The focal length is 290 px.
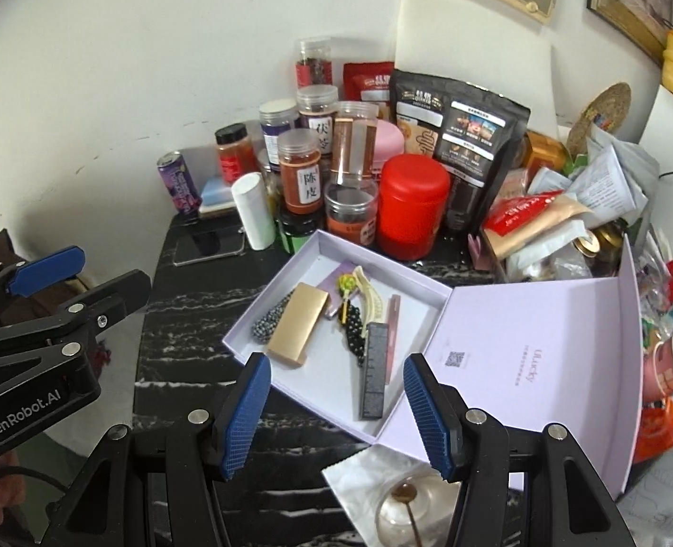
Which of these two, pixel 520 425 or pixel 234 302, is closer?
pixel 520 425

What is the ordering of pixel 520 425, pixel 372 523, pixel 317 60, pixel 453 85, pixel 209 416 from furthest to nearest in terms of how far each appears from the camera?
pixel 317 60, pixel 453 85, pixel 372 523, pixel 520 425, pixel 209 416

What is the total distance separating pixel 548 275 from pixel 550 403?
0.813 ft

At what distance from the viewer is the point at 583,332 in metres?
0.195

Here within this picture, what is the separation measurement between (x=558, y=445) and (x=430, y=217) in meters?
0.372

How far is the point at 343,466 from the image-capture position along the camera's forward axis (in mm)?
293

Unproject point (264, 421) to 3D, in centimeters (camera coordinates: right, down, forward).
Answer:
(-9.2, 18.7, 33.0)

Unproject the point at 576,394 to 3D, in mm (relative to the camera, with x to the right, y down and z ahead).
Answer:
(197, 97, 163)

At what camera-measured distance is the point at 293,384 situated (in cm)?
35.6

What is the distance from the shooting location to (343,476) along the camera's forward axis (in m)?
0.285

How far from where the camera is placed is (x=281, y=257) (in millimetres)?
487

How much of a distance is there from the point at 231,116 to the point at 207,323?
366 mm

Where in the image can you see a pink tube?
(393,332)

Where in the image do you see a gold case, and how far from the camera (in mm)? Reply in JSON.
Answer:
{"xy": [296, 330], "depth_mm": 357}

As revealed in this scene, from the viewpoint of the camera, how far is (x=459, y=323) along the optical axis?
0.315 m

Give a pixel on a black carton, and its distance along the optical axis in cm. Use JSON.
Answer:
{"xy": [374, 380], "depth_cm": 32.5}

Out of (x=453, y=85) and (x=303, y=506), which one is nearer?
(x=303, y=506)

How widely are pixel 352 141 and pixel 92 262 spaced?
82.3cm

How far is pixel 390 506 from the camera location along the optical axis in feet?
0.835

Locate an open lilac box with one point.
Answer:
(291, 389)

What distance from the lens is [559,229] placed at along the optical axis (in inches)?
12.99

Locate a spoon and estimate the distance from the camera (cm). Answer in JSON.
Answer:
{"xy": [410, 517], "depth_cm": 23.3}
